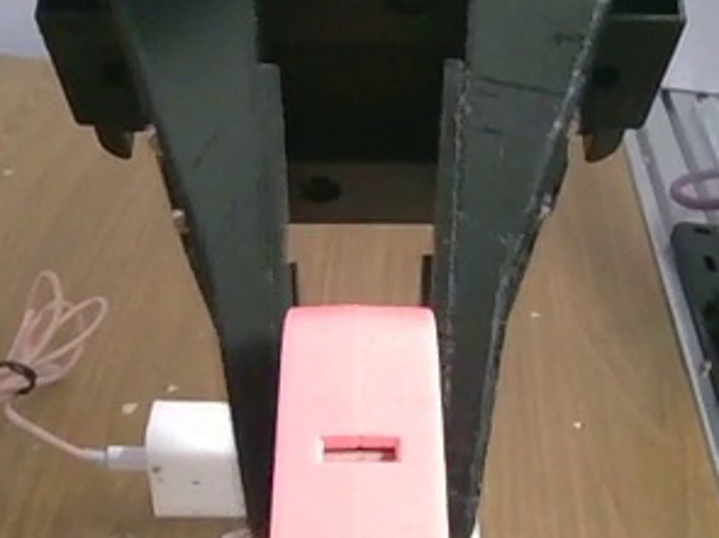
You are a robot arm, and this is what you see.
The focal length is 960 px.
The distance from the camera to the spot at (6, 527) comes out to 368 mm.
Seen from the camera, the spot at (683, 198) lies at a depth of 624 mm.
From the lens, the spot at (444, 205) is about 126 mm away.
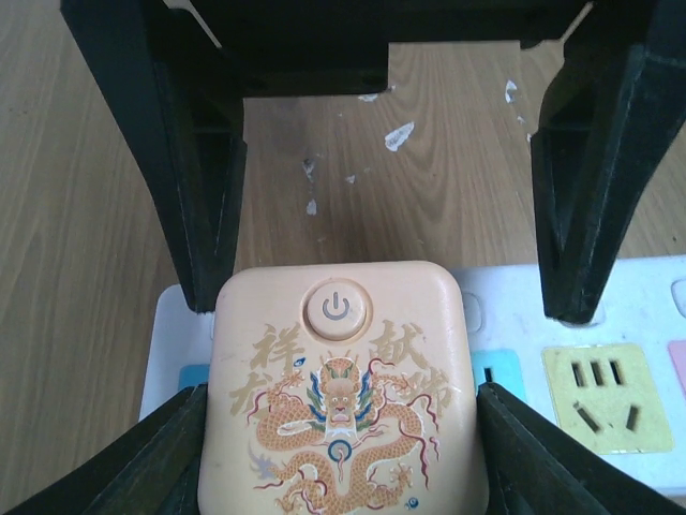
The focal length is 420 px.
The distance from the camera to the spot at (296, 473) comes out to 78 mm.
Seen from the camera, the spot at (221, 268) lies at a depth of 116 mm.
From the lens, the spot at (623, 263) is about 154 mm away.
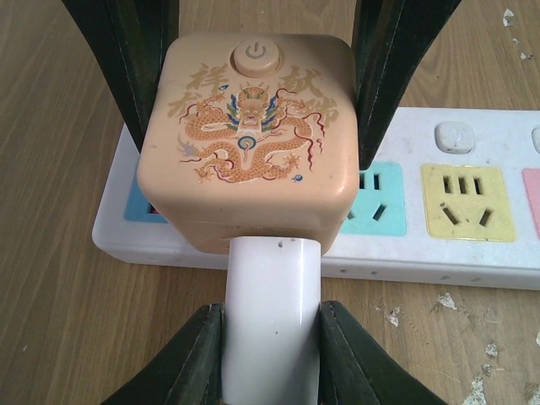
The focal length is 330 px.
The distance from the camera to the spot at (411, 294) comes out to 151 mm.
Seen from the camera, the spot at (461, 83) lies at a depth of 196 mm.
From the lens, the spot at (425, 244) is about 129 mm away.
